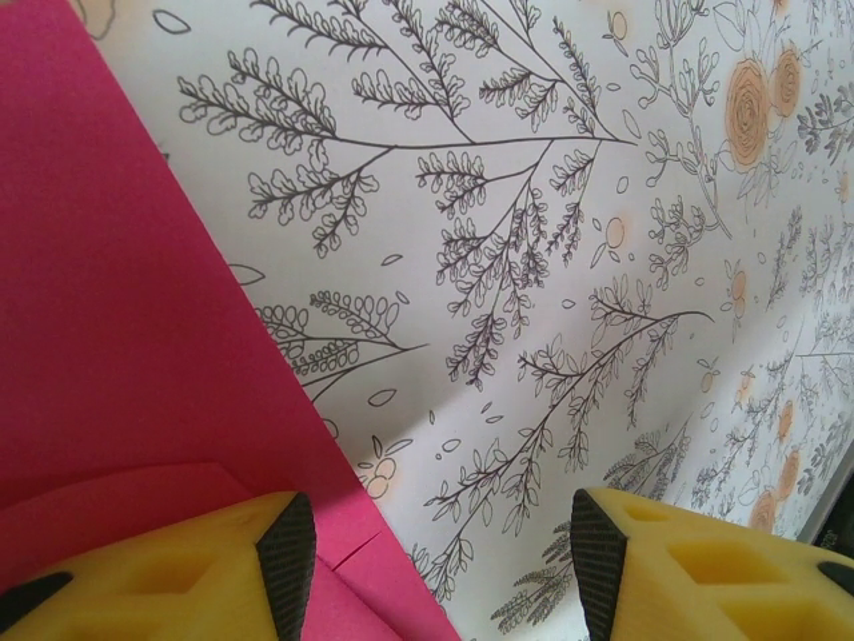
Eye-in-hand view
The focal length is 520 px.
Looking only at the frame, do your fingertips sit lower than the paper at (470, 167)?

Yes.

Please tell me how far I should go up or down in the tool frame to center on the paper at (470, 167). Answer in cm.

Up by 5.3 centimeters.

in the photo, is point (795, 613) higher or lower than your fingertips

Lower.

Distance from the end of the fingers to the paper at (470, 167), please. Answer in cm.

Approximately 7.0 centimeters.

